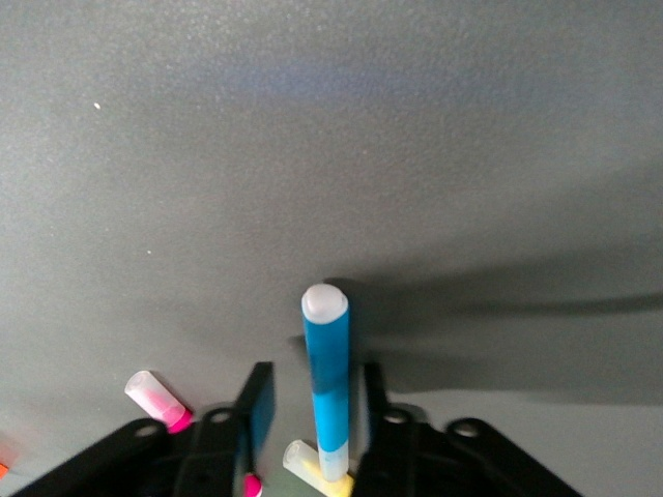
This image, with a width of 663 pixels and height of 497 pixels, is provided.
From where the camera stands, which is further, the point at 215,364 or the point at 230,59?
the point at 215,364

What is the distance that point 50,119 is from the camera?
11.7cm

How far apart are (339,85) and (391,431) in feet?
0.297

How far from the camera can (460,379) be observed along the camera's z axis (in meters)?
0.133

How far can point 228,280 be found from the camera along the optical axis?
0.453 feet

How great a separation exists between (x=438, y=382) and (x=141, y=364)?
0.516 feet

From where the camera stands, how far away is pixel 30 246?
169 millimetres

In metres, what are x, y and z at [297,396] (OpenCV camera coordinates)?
(-0.016, 0.064, 0.176)

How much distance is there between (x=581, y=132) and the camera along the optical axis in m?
0.075

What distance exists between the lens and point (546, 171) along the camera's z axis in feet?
0.268

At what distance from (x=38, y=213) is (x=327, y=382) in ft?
0.412

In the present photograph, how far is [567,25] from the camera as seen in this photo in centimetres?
6.6

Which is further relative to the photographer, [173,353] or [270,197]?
[173,353]

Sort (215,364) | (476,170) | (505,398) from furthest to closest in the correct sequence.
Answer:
(215,364), (505,398), (476,170)

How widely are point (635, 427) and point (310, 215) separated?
0.117m

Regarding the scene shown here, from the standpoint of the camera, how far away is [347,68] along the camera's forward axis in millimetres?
81

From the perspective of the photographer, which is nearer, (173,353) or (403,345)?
(403,345)

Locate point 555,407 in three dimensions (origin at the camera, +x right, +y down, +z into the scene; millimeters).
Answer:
(71, 50, 127)

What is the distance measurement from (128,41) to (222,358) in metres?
0.128

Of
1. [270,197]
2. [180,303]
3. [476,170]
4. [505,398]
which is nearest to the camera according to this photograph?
[476,170]

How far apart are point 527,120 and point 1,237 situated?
206 millimetres

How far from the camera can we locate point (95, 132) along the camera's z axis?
11.4 centimetres

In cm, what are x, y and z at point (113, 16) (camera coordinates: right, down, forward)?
(-5.0, -5.3, 9.1)
